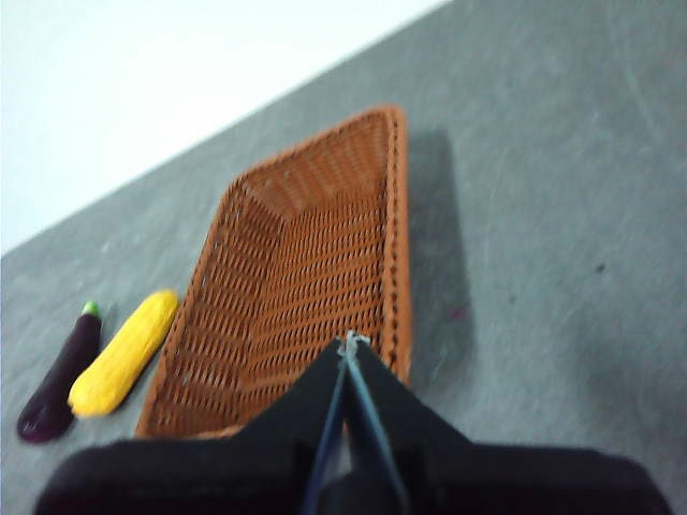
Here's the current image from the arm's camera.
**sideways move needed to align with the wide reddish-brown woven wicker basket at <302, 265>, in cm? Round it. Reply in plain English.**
To line the gripper up with the wide reddish-brown woven wicker basket at <302, 265>, it needs to move 4 centimeters left.

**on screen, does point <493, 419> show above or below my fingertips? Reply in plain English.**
Point <493, 419> appears below the fingertips in the picture.

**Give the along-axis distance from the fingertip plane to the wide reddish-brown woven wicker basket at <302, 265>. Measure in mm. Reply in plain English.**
Along where the gripper points, the separation between its tips and the wide reddish-brown woven wicker basket at <302, 265> is 276 millimeters.

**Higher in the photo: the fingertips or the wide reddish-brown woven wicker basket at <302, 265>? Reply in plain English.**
The wide reddish-brown woven wicker basket at <302, 265> is higher in the photo.

